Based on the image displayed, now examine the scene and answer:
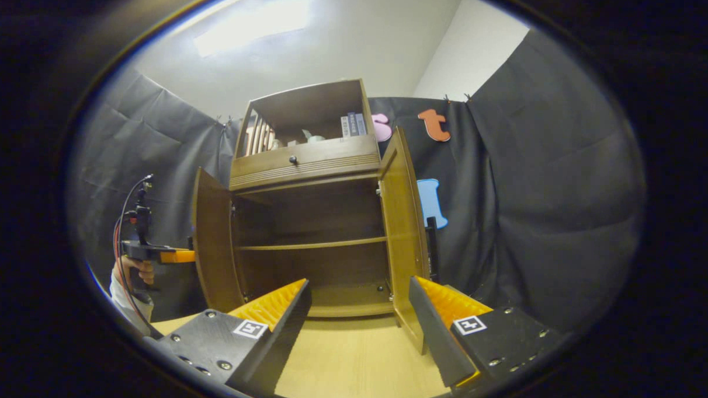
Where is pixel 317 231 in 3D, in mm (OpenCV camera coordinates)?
(-182, 182, 904)

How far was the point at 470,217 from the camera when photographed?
2.930 feet

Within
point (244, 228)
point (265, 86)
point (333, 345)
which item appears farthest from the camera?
point (265, 86)

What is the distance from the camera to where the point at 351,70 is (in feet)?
5.95

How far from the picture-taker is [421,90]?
203.4 centimetres

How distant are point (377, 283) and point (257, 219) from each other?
681 mm

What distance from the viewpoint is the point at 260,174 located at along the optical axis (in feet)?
1.97

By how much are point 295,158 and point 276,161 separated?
8.0cm

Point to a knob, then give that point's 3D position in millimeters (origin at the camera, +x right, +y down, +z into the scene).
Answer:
(292,160), at (-207, -150, 599)

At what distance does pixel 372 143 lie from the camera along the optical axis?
2.040 ft

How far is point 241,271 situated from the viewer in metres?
0.56

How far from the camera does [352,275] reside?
0.87 m

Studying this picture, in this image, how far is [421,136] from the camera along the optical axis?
3.436 ft

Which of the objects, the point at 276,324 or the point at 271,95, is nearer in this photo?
the point at 276,324

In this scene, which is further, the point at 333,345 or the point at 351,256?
the point at 351,256

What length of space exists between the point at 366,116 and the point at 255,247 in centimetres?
74.9

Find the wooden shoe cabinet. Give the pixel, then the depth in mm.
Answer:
(310, 222), 914 mm

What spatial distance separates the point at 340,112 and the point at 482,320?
1106 millimetres

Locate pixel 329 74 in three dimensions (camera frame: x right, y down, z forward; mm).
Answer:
(-318, -1763, 1835)
